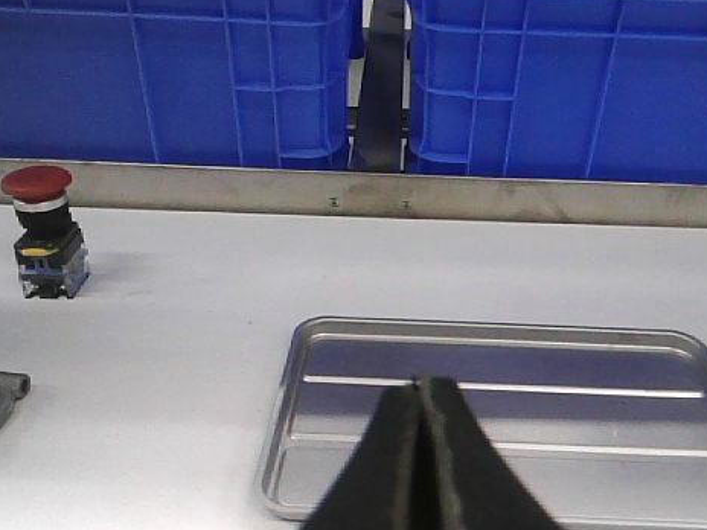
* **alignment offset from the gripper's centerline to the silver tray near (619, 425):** 10.3 cm right / 15.5 cm down
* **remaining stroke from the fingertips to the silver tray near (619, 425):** 22.8 cm
